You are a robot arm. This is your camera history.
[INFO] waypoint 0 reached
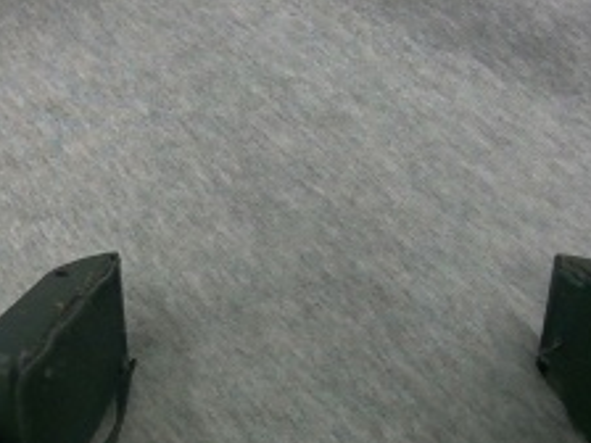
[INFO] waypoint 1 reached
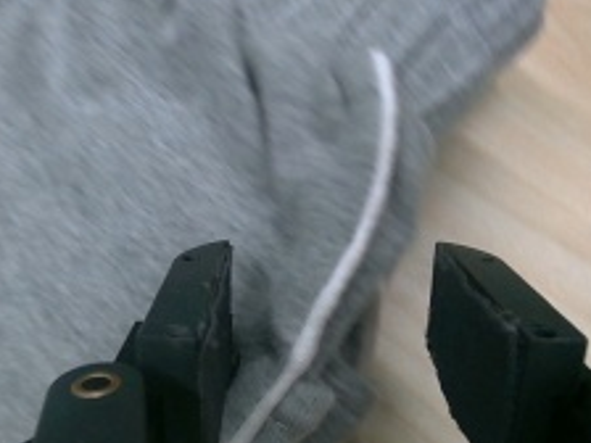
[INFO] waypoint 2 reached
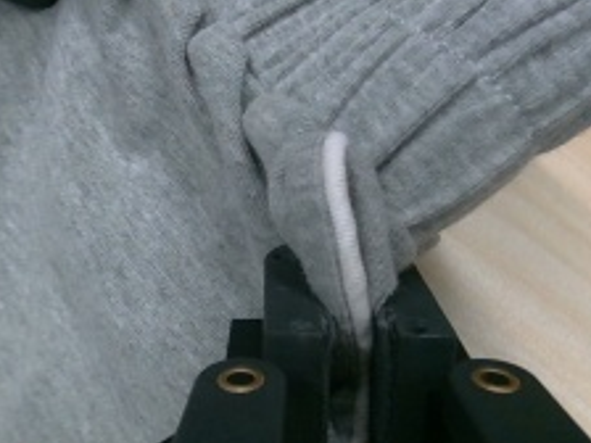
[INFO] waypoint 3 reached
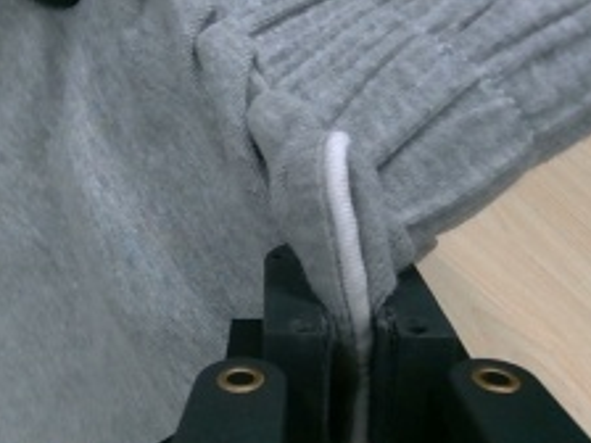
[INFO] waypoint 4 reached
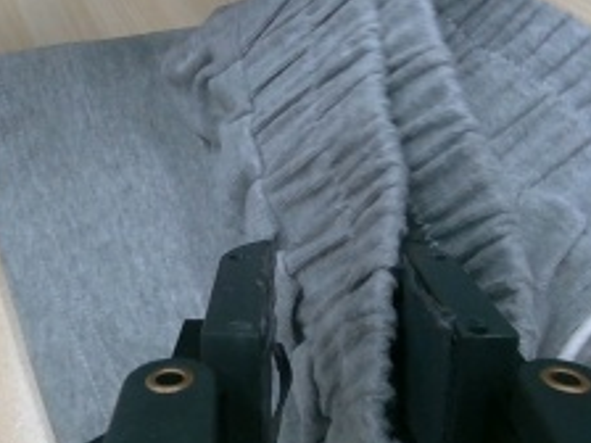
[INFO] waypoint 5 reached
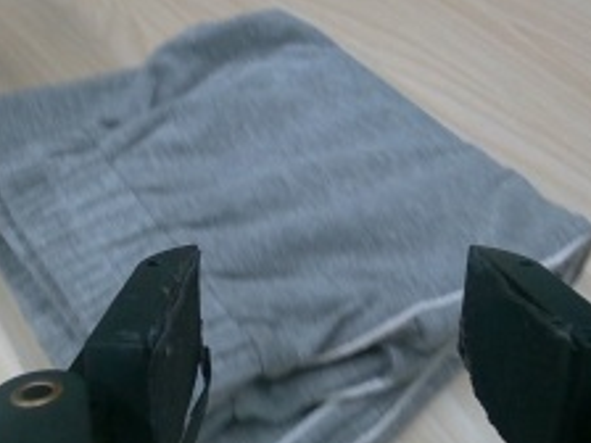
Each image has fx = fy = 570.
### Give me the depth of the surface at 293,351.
I'd say 18.9 centimeters.

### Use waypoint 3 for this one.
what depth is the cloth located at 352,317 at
Depth: 8.4 centimeters.

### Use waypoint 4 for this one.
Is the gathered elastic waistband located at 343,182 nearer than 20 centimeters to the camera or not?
Yes.

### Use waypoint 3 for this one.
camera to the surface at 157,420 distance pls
About 11.9 centimeters.

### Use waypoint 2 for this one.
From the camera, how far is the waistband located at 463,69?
About 9.3 centimeters from the camera.

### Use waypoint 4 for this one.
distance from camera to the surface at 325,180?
Depth: 11.0 centimeters.

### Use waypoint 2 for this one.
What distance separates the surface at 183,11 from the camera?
That's 11.1 centimeters.

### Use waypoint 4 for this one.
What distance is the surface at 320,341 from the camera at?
About 9.5 centimeters.

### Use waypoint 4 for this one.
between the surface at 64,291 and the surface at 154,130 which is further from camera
The surface at 154,130, by depth.

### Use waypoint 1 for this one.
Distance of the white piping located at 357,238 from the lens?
The white piping located at 357,238 sits about 9.3 centimeters away.

